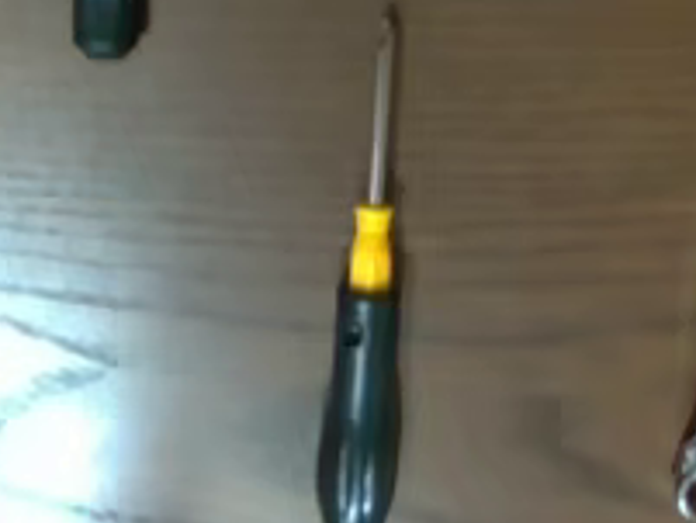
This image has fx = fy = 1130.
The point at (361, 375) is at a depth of 12.3 in.
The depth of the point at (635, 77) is 12.0 in.
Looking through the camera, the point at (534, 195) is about 12.4 in away.
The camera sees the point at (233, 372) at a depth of 13.0 in.
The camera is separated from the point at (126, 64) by 11.7 in.
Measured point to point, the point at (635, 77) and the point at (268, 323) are 4.9 in apart.
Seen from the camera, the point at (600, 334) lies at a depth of 13.0 in.
